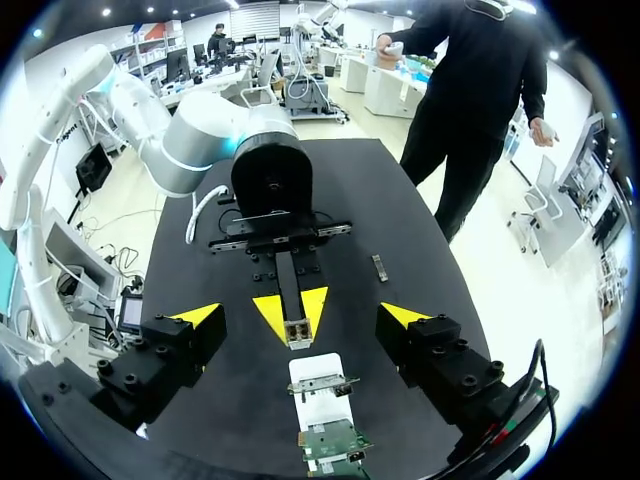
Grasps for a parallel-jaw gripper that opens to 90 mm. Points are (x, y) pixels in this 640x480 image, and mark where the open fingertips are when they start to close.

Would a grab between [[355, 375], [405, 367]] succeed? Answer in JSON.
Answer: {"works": false, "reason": "finger_hits_object"}

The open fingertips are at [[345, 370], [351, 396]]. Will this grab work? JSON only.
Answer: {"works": true}

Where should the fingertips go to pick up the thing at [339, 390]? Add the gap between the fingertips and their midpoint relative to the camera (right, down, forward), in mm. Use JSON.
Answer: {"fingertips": [[337, 369], [346, 399]], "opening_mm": 35, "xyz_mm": [34, 151, 168]}

